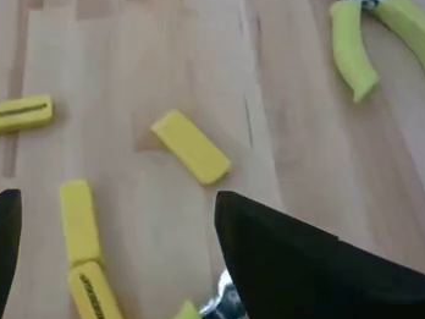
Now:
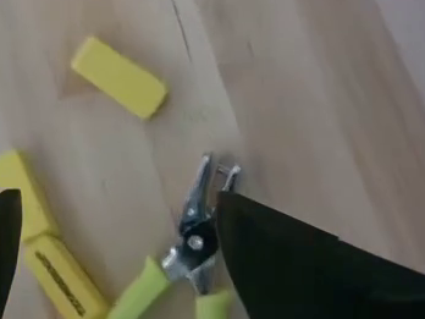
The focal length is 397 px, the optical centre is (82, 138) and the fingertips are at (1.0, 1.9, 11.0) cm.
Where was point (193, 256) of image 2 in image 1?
[230, 309]
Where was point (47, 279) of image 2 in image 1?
[84, 303]
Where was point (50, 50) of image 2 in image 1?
[136, 112]
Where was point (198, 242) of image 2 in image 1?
[236, 297]
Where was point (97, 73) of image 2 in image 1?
[173, 139]
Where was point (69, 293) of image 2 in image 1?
out of view
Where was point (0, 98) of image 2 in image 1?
[82, 138]
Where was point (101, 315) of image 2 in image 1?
out of view
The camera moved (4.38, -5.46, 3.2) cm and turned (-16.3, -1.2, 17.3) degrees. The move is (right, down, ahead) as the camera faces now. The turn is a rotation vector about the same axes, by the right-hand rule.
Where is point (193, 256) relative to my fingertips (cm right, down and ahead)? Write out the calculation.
Same point in image 1: (230, 309)
Lens distortion: small
With the camera's turn undone = (230, 309) rotated by (16.3, 1.2, -17.3) degrees = (256, 140)
Parallax in y = 140 - 256 = -116 px
Pixels from centre = 140 - 138 = 2 px
Depth = (focal length × move down - pixels from centre × move ahead) / parallax = (397 × (-5.46) - 2 × 3.2) / (-116) = (-2167.62 - 6.4) / (-116) = -2174.02 / (-116) = 18.7 cm
Right of the camera = (x - centre x) × depth / focal length = (193 - 82) × 18.7 / 397 = 5.2 cm
Down from the camera = (y - centre y) × depth / focal length = (256 - 138) × 18.7 / 397 = 5.6 cm
From the fingertips = (right, down, depth) - fingertips = (5.2, 5.6, 18.7) - (1.0, 1.9, 11.0) = (4.2, 3.7, 7.7) cm
If I closed now, would that point be between the fingertips? no
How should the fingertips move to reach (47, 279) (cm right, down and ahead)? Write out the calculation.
Same point in image 1: (84, 303)
Lens distortion: small
With the camera's turn undone = (84, 303) rotated by (16.3, 1.2, -17.3) degrees = (121, 175)
Parallax in y = 175 - 279 = -104 px
Pixels from centre = 175 - 138 = 37 px
Depth = (focal length × move down - pixels from centre × move ahead) / parallax = (397 × (-5.46) - 37 × 3.2) / (-104) = (-2167.62 - 118.4) / (-104) = -2286.02 / (-104) = 22.0 cm
Right of the camera = (x - centre x) × depth / focal length = (47 - 82) × 22.0 / 397 = -1.9 cm
Down from the camera = (y - centre y) × depth / focal length = (279 - 138) × 22.0 / 397 = 7.8 cm
From the fingertips = (right, down, depth) - fingertips = (-1.9, 7.8, 22.0) - (1.0, 1.9, 11.0) = (-2.9, 5.9, 11.0) cm
If I closed now, would that point be between the fingertips? no
